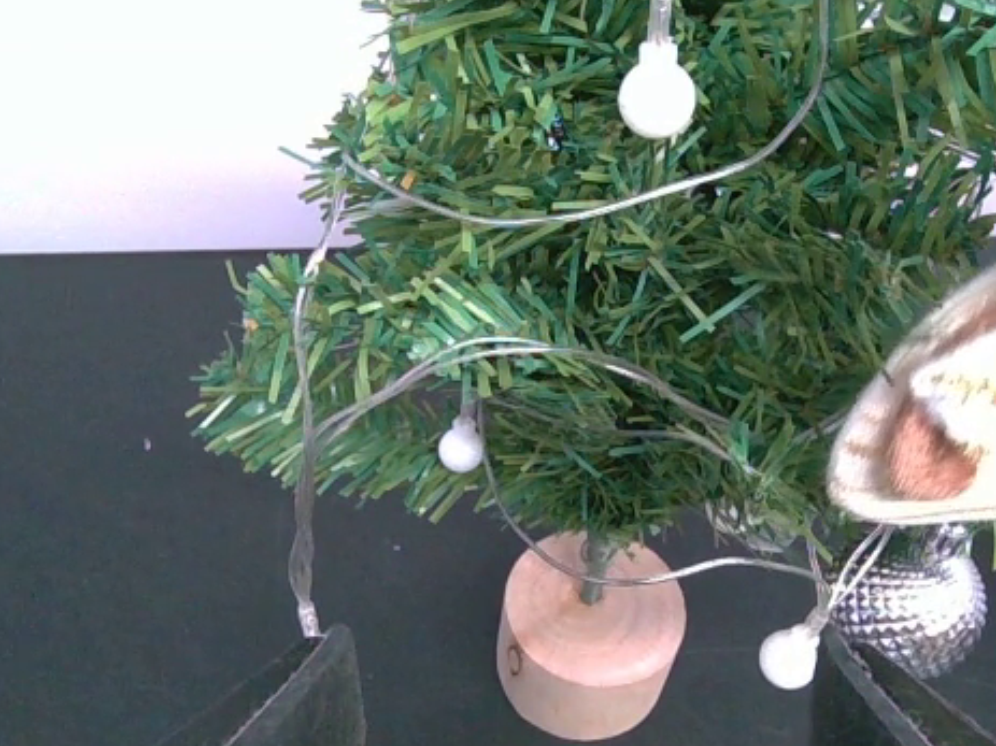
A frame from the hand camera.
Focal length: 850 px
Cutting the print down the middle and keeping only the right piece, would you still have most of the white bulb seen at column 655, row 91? Yes.
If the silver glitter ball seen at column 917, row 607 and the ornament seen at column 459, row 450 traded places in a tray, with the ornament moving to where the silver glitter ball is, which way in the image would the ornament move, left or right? Right.
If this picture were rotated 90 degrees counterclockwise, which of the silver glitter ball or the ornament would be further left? The ornament.
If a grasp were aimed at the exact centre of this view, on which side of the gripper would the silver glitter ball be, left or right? Right.
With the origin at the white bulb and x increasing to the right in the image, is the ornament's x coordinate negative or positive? Negative.
